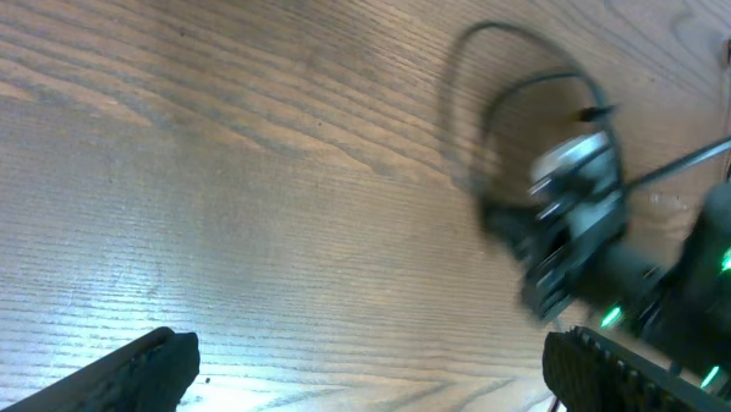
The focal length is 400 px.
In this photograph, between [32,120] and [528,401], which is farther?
[528,401]

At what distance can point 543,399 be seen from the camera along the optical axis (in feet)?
1.409

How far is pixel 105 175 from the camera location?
248 mm

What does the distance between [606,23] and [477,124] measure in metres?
0.217

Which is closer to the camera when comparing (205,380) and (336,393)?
(205,380)

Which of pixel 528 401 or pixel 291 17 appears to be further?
pixel 528 401

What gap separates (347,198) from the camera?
31.7cm

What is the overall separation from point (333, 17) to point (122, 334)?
0.266 metres

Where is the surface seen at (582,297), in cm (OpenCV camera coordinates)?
(15.6, 6.6, 28.0)

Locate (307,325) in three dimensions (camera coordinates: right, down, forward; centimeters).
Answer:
(-4.5, 9.4, 31.1)

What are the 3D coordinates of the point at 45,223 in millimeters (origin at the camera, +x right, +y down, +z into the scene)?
(-190, 10, 236)

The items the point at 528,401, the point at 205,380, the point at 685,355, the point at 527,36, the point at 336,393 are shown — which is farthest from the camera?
the point at 528,401

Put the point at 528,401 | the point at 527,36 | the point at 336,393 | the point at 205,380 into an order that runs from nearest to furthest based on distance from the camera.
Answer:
the point at 205,380, the point at 336,393, the point at 527,36, the point at 528,401

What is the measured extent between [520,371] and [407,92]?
307mm

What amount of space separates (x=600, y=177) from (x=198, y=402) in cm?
31.8

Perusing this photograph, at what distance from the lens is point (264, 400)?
0.982 feet

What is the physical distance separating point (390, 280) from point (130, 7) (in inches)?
10.51

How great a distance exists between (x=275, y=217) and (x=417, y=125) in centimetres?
14.2

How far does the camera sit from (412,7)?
1.083 ft

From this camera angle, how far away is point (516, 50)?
0.380 m

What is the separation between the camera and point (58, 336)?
24.2 centimetres

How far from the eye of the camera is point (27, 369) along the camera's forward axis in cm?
23.7

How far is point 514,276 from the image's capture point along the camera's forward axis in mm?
399
